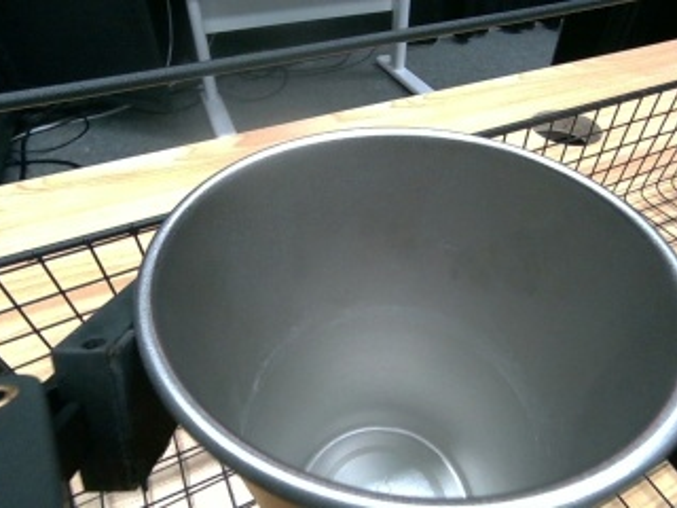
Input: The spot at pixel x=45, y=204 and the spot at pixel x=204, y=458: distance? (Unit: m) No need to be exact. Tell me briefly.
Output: Around 0.2 m, point to point.
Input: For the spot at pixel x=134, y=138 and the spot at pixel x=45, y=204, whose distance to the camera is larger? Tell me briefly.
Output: the spot at pixel x=134, y=138
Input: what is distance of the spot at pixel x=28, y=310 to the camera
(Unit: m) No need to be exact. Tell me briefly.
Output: 0.2 m from the camera.
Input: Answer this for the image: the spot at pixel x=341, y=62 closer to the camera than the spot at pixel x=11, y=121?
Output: No.
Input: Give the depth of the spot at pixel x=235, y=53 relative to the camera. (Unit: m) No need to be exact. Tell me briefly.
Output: It's about 1.9 m away.
